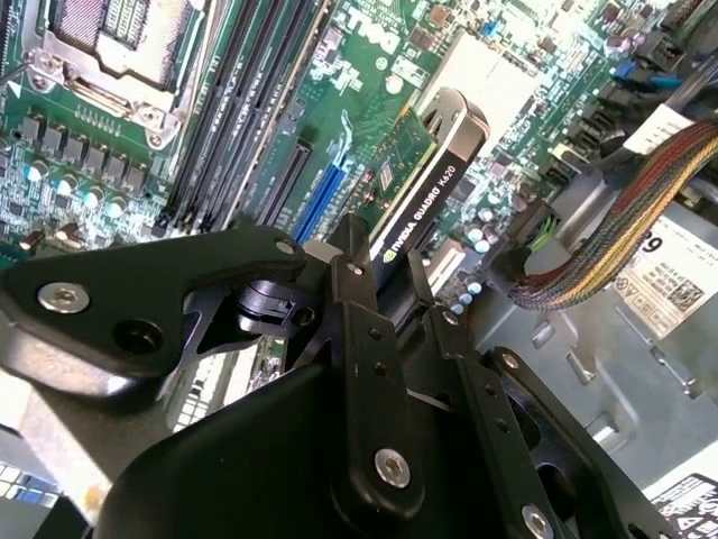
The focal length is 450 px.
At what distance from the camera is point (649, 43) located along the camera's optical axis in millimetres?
207

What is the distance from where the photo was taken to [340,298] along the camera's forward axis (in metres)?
0.104

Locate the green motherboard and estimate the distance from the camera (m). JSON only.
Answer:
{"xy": [370, 67], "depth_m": 0.212}

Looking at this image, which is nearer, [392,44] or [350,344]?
[350,344]

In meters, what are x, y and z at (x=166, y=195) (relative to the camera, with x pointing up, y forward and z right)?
(0.040, 0.242, -0.105)

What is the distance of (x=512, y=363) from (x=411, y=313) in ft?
0.102

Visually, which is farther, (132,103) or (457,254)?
(457,254)

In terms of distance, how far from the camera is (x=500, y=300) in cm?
26.3

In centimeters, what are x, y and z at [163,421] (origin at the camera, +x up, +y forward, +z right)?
(-2.3, 6.6, -2.9)

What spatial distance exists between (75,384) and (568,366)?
0.197 m

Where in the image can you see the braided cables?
[617,236]

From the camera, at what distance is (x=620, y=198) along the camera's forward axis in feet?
0.579

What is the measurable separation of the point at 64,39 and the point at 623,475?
26.2 cm

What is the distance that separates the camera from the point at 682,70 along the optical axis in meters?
0.198

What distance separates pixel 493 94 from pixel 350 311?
166mm

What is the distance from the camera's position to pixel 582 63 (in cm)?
21.3

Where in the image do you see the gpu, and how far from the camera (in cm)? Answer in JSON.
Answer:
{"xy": [432, 168], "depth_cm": 13.0}

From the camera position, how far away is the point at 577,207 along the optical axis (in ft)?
0.764

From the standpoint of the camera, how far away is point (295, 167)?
231 mm
